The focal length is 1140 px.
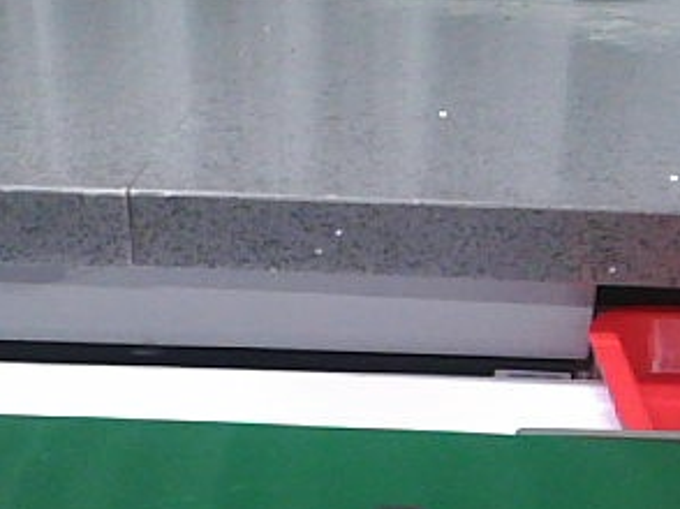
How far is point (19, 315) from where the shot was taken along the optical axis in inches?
22.77

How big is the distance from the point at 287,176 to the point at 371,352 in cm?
10.0

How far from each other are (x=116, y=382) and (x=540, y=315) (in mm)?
211

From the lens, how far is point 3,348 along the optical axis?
58.8 cm

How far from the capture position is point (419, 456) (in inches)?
14.39

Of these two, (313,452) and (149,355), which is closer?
(313,452)

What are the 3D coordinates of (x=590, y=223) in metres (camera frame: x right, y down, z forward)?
(0.115, -0.014, 0.521)

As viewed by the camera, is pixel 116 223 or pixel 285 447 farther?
pixel 116 223

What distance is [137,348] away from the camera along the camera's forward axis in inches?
23.06

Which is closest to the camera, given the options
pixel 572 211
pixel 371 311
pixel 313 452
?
pixel 313 452

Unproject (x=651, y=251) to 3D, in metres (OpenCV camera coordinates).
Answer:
(0.143, -0.002, 0.523)

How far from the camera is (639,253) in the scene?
524 mm

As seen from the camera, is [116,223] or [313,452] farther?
[116,223]

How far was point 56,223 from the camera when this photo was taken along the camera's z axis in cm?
54.0

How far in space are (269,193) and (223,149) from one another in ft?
0.232

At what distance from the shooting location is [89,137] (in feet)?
1.994

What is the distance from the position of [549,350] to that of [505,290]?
45 millimetres

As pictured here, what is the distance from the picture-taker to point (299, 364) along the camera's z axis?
58.0 cm

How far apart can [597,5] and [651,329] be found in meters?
0.497

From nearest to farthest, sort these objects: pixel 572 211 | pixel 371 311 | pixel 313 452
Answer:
1. pixel 313 452
2. pixel 572 211
3. pixel 371 311

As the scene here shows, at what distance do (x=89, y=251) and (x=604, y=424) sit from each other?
25.5cm

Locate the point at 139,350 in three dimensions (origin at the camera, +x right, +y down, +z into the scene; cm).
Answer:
(-10.3, 4.9, 58.5)

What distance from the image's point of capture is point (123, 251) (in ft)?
1.783
